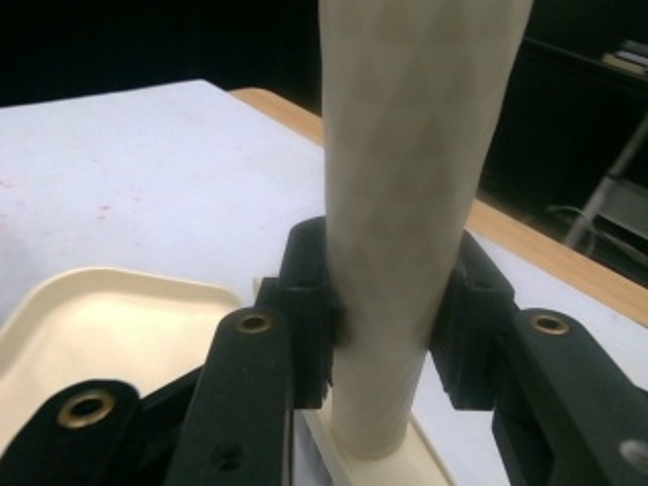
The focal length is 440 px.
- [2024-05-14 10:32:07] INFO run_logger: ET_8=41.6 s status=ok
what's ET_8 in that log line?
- ET_8 is 41.6 s.
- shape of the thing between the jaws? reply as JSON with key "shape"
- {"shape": "tapered cylinder"}
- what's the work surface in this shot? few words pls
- White-covered table with a wooden edge
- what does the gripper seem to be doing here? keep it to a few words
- Gripping an upright object
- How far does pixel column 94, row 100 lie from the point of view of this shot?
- 46.1 cm
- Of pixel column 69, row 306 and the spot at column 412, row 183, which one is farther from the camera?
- pixel column 69, row 306
